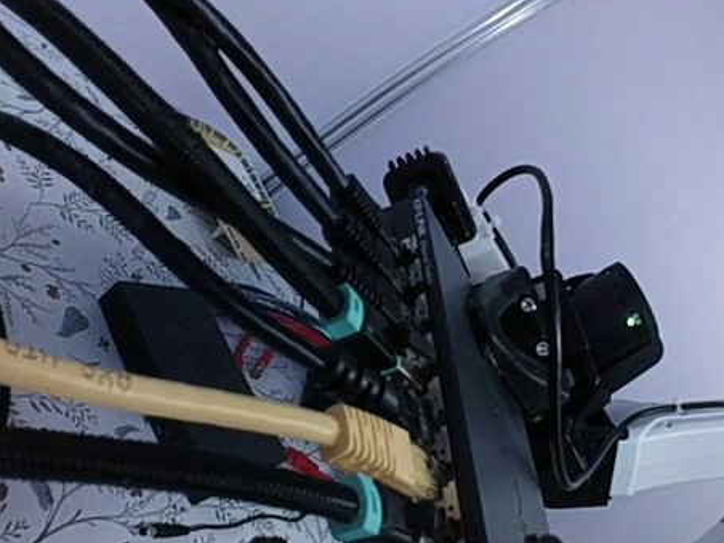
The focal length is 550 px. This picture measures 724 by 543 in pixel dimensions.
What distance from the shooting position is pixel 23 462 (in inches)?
2.17

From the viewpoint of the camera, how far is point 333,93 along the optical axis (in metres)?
0.814

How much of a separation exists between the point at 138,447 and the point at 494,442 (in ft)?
0.350

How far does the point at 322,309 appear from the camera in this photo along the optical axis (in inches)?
4.67

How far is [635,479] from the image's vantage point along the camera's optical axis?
0.323 m

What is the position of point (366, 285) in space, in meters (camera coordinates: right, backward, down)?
(0.001, -0.134, 0.004)

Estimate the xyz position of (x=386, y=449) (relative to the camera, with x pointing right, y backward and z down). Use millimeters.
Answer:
(5, -105, 36)

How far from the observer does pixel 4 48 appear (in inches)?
2.90

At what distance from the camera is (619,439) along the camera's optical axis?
321mm

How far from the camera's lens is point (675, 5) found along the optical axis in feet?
2.304

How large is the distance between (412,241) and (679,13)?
816 millimetres

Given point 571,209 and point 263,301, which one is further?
point 571,209

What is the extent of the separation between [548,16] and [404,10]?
0.253m

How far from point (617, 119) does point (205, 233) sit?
1.923ft

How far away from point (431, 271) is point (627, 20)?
0.797m

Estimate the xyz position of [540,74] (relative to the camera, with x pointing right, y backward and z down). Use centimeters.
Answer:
(27.1, -77.4, -30.6)

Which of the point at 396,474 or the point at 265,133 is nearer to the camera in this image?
the point at 396,474

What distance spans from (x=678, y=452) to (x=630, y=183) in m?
0.479

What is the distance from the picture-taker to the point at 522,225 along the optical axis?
2.438 feet

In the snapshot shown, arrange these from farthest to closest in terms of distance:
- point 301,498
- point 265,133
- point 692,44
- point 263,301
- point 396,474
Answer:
point 692,44
point 263,301
point 265,133
point 396,474
point 301,498

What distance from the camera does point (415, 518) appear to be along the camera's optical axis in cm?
9.8

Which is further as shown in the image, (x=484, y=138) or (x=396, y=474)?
(x=484, y=138)

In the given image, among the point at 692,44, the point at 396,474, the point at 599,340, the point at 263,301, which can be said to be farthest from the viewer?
the point at 692,44
